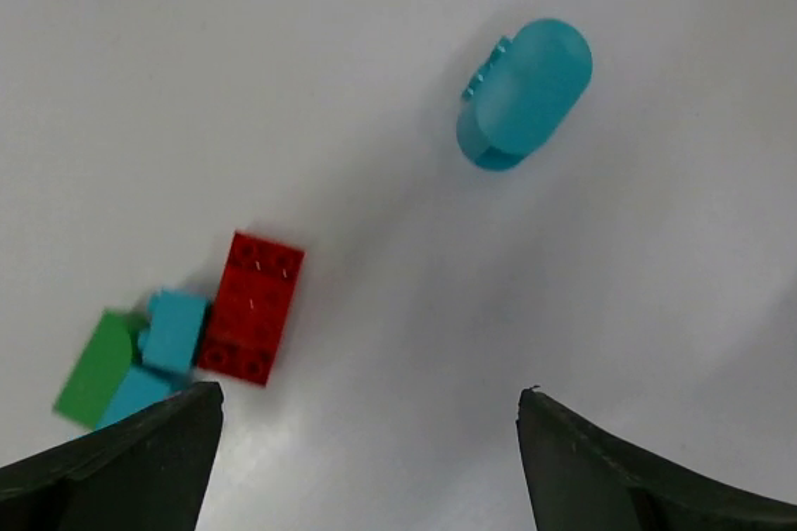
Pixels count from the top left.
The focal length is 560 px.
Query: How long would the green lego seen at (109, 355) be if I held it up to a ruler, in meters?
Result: 0.049 meters.
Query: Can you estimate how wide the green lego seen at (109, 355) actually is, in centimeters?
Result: 1.9 centimeters.
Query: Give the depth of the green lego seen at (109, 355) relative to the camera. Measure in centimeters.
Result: 22.4 centimeters.
